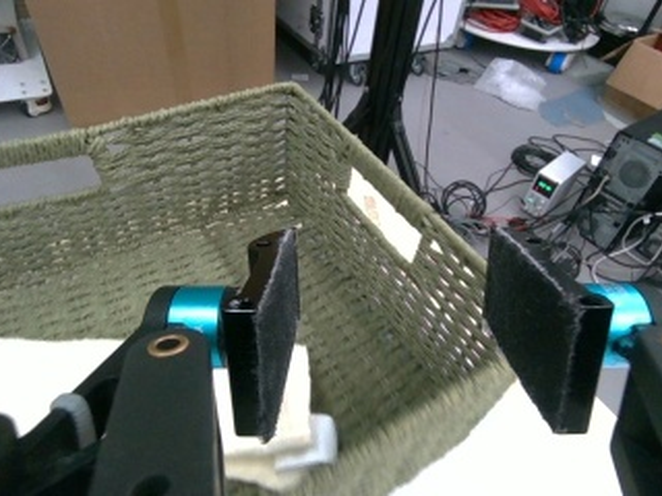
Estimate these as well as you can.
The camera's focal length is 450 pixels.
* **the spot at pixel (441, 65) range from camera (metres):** 2.29
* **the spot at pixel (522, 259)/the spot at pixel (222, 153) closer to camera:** spot at pixel (522, 259)
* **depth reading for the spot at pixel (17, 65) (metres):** 1.62
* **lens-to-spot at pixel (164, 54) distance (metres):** 1.52
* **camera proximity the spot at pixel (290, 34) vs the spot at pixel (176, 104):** spot at pixel (176, 104)
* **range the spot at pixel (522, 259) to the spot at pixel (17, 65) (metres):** 2.02
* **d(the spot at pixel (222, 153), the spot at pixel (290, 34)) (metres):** 2.03
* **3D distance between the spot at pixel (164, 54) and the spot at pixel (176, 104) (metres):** 0.19
